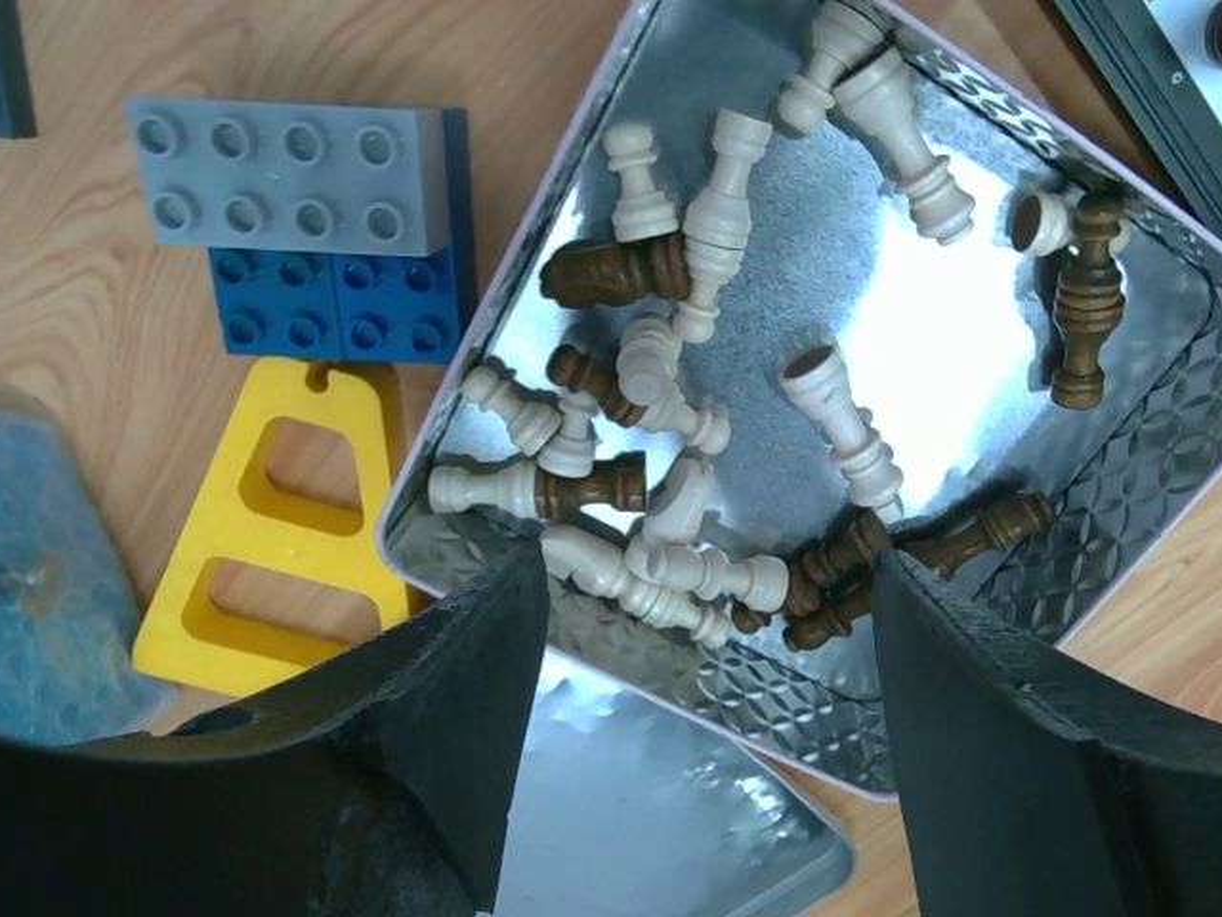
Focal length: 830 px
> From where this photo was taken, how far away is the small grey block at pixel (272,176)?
18.2 cm
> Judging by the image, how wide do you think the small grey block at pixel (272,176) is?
3.1 cm
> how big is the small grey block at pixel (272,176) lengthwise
6.6 cm
